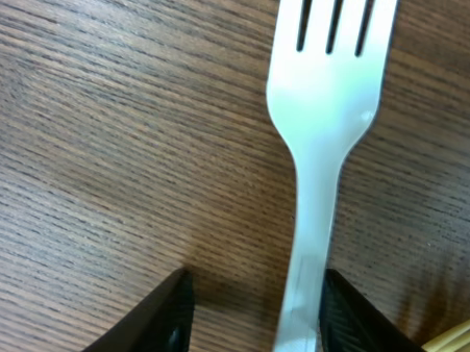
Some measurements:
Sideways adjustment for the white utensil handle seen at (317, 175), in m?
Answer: Right by 0.017 m
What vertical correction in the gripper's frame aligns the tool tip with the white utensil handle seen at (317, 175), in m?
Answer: Up by 0.030 m
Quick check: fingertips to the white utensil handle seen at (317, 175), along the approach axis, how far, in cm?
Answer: 1.0 cm
